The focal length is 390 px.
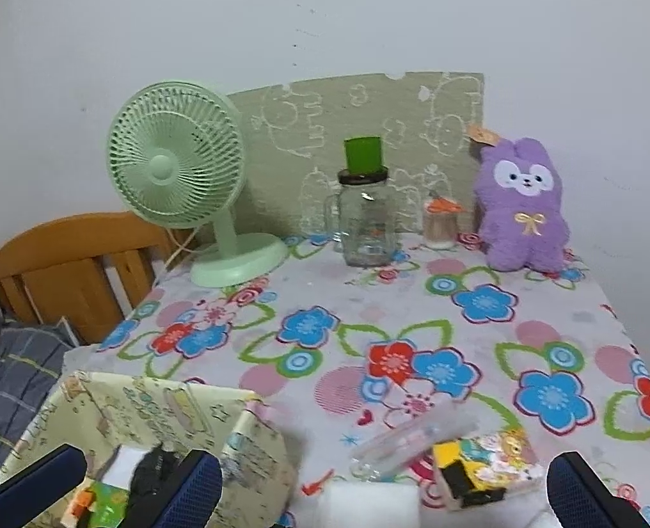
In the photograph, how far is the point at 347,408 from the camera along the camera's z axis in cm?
34.3

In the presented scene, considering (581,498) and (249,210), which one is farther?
(249,210)

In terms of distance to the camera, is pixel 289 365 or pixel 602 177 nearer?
pixel 289 365

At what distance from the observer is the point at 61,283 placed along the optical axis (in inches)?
36.32

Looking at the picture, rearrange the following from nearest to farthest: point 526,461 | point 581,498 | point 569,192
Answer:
1. point 581,498
2. point 526,461
3. point 569,192

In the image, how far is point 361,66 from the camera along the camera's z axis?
59.7cm

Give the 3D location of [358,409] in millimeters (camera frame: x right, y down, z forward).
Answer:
(29, 131, 339)

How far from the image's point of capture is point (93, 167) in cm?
78.1

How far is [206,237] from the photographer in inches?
31.67

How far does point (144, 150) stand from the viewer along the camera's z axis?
480 mm

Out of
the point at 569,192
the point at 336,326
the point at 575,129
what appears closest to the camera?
the point at 336,326

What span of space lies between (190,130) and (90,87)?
0.47 m

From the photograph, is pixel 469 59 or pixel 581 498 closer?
pixel 581 498

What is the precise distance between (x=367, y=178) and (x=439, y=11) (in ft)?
1.04

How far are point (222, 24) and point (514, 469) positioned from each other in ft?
2.51

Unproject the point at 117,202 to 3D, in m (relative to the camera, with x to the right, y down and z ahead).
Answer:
(-0.475, -0.159, 0.811)

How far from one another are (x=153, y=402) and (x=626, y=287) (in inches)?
32.30

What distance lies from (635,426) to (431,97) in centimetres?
55.0

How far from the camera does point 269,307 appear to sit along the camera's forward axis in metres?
0.53

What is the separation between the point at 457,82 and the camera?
0.57m

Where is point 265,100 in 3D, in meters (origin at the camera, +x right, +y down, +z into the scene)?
(-0.112, -0.294, 0.656)

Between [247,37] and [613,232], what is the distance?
2.448 feet

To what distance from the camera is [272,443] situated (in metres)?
0.24
